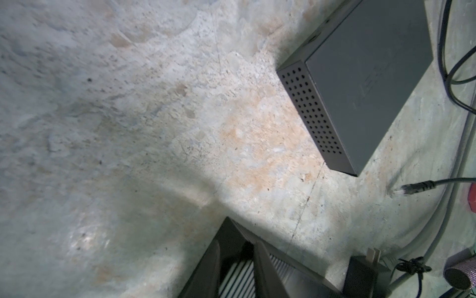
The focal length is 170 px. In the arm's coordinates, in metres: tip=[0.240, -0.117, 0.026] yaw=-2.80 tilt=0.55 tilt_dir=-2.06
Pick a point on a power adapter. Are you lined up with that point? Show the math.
Power adapter: at (367, 277)
Spot straight below the gripper: (221, 232)
Gap right in the picture ≈ 0.159 m
Gap up in the picture ≈ -0.079 m
Picture right, in the arm's axes = (cos(yaw), sin(yaw)) = (cos(-2.80), sin(-2.80)) = (-0.942, -0.335)
Picture up, in the arm's axes = (-sin(yaw), cos(yaw)) = (0.335, -0.942)
Move = gap right × picture right + gap up × picture up = 0.159 × (-0.942, -0.335) + (-0.079) × (0.335, -0.942) = (-0.176, 0.021) m
Goal = tip + move = (0.240, -0.117) + (-0.176, 0.021) = (0.064, -0.096) m
Distance to move = √((-0.176)² + 0.021²) = 0.177 m
Lined up (within 0.02 m)? 0.177 ≥ 0.02, so no
